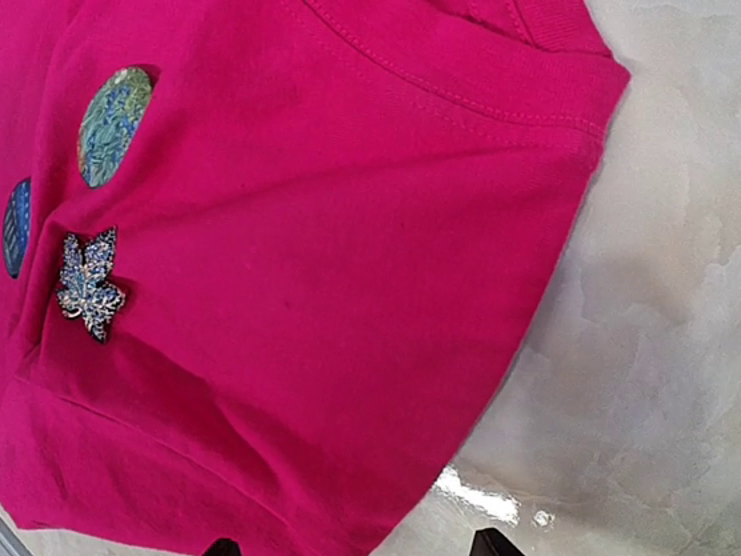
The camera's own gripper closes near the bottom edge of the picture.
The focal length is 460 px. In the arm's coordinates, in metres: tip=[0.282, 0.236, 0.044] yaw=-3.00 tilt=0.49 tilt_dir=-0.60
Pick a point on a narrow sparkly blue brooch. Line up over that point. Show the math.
Narrow sparkly blue brooch: pixel (91, 299)
Where the gripper would land: (380, 512)
Offset right in the picture ~ -0.104 m
Offset up in the picture ~ 0.056 m
Picture right, in the arm's axes = (cos(yaw), sin(yaw)) = (cos(-3.00), sin(-3.00)) = (-0.990, -0.141)
Picture up, in the arm's axes = (-sin(yaw), cos(yaw)) = (0.141, -0.990)
Move = offset right * picture right + offset up * picture up = -0.104 * (-0.990, -0.141) + 0.056 * (0.141, -0.990) = (0.111, -0.041) m
Target = tip + move = (0.282, 0.236) + (0.111, -0.041) = (0.393, 0.195) m
Length of the move = sqrt(0.111**2 + (-0.041)**2) = 0.118 m
Already lined up (within 0.02 m)? 0.118 >= 0.02, so no
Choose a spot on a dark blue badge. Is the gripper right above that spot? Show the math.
Dark blue badge: pixel (16, 220)
Where the gripper would land: (380, 512)
Offset right in the picture ~ -0.161 m
Offset up in the picture ~ 0.092 m
Picture right, in the arm's axes = (cos(yaw), sin(yaw)) = (cos(-3.00), sin(-3.00)) = (-0.990, -0.141)
Picture up, in the arm's axes = (-sin(yaw), cos(yaw)) = (0.141, -0.990)
Move = offset right * picture right + offset up * picture up = -0.161 * (-0.990, -0.141) + 0.092 * (0.141, -0.990) = (0.172, -0.068) m
Target = tip + move = (0.282, 0.236) + (0.172, -0.068) = (0.454, 0.168) m
Length of the move = sqrt(0.172**2 + (-0.068)**2) = 0.185 m
Lined up (within 0.02 m)? 0.185 >= 0.02, so no
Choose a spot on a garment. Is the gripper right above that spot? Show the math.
Garment: pixel (339, 203)
Where the gripper would land: (380, 512)
Offset right in the picture ~ -0.009 m
Offset up in the picture ~ 0.079 m
Picture right, in the arm's axes = (cos(yaw), sin(yaw)) = (cos(-3.00), sin(-3.00)) = (-0.990, -0.141)
Picture up, in the arm's axes = (-sin(yaw), cos(yaw)) = (0.141, -0.990)
Move = offset right * picture right + offset up * picture up = -0.009 * (-0.990, -0.141) + 0.079 * (0.141, -0.990) = (0.020, -0.077) m
Target = tip + move = (0.282, 0.236) + (0.020, -0.077) = (0.302, 0.159) m
Length of the move = sqrt(0.020**2 + (-0.077)**2) = 0.080 m
Lined up (within 0.02 m)? 0.080 >= 0.02, so no
